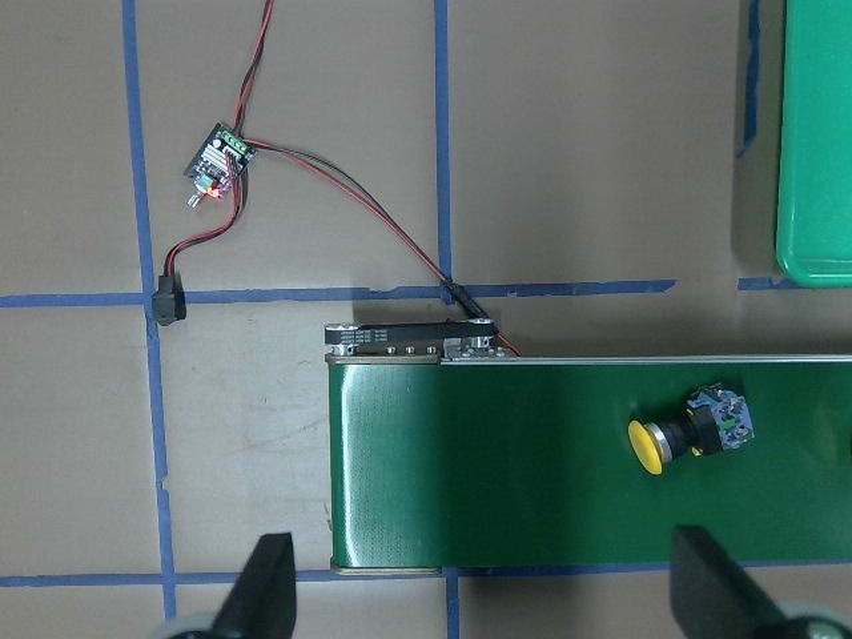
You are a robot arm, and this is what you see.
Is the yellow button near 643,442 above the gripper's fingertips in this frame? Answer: Yes.
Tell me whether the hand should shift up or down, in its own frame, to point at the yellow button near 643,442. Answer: Down.
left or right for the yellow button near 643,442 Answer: Right.
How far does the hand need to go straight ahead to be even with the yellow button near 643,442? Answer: Approx. 26 centimetres.
